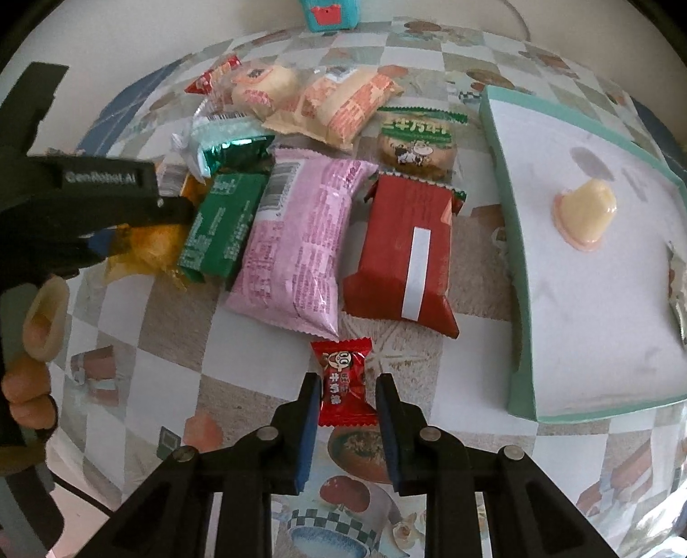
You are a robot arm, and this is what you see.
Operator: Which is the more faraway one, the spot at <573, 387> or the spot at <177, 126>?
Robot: spot at <177, 126>
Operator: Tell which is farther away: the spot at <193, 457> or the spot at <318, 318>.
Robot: spot at <318, 318>
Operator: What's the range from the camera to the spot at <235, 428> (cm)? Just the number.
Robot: 13.2
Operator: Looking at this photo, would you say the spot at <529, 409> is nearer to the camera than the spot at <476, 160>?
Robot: yes
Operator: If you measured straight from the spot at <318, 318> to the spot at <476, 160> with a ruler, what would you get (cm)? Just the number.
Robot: 15.4
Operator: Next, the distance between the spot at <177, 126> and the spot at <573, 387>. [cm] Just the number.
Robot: 42.5
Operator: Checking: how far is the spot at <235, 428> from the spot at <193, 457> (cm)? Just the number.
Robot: 8.6
